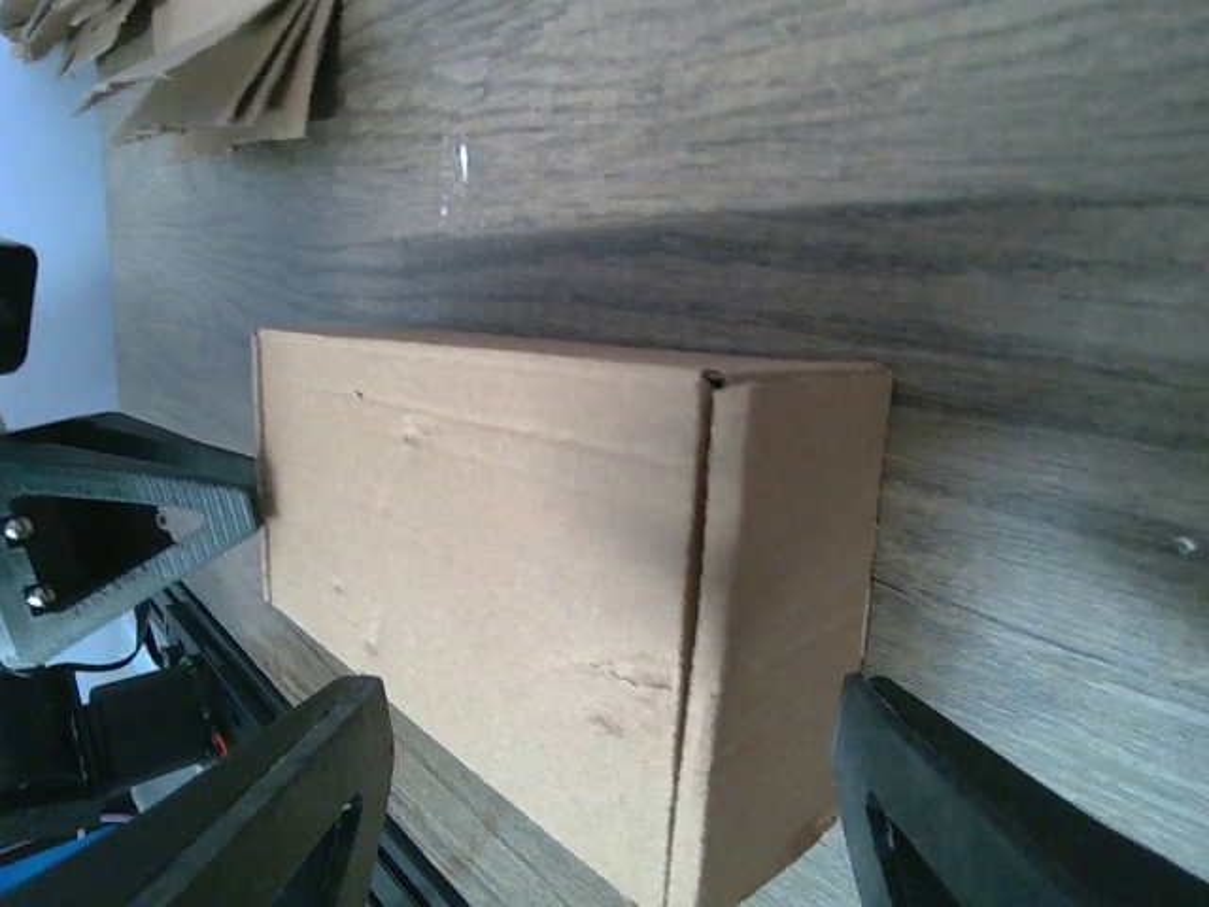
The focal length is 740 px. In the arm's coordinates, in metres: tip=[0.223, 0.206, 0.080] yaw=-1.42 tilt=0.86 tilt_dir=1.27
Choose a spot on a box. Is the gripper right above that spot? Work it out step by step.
Box: pixel (594, 556)
Where the gripper would land: (725, 671)
Offset right in the picture ≈ -0.023 m
Offset up in the picture ≈ 0.015 m
Picture right, in the arm's axes = (cos(yaw), sin(yaw)) = (cos(-1.42), sin(-1.42)) = (0.150, -0.989)
Picture up, in the arm's axes = (-sin(yaw), cos(yaw)) = (0.989, 0.150)
Move = offset right * picture right + offset up * picture up = -0.023 * (0.150, -0.989) + 0.015 * (0.989, 0.150) = (0.011, 0.025) m
Target = tip + move = (0.223, 0.206) + (0.011, 0.025) = (0.234, 0.231) m
Length of the move = sqrt(0.011^2 + 0.025^2) = 0.027 m
Lined up (within 0.02 m)? 0.027 >= 0.02, so no
